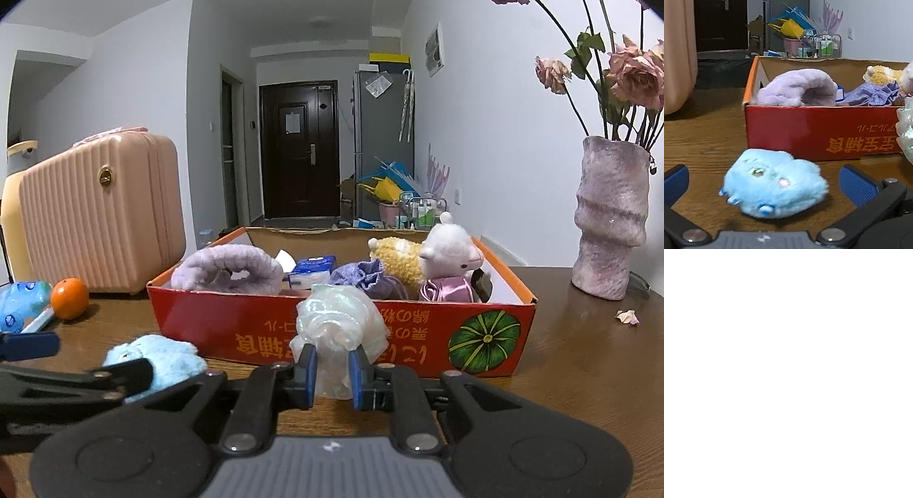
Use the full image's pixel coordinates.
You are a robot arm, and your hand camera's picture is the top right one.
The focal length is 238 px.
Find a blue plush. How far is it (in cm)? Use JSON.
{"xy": [776, 185], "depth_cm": 17.8}
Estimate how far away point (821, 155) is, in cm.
25.6
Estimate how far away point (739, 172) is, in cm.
19.1
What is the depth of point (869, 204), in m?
0.077
